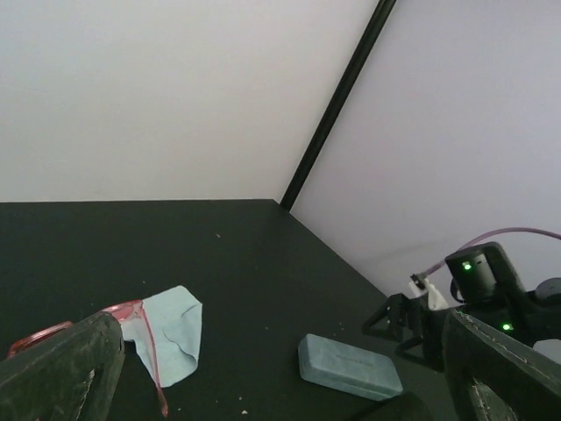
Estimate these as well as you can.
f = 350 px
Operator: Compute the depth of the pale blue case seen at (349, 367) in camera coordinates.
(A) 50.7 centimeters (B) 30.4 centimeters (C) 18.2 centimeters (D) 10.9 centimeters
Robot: (A) 50.7 centimeters
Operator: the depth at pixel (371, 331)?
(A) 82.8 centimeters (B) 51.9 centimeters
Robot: (B) 51.9 centimeters
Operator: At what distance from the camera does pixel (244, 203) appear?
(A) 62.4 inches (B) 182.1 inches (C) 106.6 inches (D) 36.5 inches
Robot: (D) 36.5 inches
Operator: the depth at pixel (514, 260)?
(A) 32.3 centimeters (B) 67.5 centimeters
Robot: (B) 67.5 centimeters
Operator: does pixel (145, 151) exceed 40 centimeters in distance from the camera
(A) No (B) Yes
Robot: (B) Yes
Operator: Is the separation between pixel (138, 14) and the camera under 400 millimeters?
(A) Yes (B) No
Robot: (B) No
